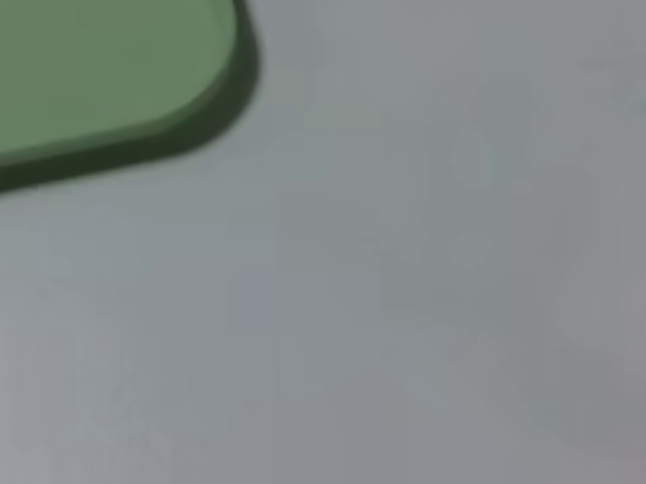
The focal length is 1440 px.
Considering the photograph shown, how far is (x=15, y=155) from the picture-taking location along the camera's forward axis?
1.272 feet

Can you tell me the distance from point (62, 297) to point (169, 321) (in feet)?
0.10

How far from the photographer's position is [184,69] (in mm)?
401

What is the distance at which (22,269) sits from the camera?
1.248ft

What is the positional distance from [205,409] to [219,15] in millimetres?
115

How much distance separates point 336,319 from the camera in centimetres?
37.6

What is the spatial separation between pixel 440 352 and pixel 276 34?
10.6 centimetres

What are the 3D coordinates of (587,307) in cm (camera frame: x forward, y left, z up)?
(37.9, -6.8, -1.6)

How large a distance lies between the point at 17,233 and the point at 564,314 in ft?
0.48

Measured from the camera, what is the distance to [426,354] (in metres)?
0.37

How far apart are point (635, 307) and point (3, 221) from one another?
167 millimetres

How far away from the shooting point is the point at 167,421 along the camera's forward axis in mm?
363

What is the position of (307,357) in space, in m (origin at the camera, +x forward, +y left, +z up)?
(0.372, 0.004, -0.029)

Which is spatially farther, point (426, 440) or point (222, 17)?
point (222, 17)

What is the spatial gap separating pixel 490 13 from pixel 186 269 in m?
0.12

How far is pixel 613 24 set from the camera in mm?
417

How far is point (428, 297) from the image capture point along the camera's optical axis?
379 millimetres

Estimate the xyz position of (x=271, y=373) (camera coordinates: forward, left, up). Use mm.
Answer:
(369, 13, -33)

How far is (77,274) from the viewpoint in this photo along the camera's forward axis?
380mm
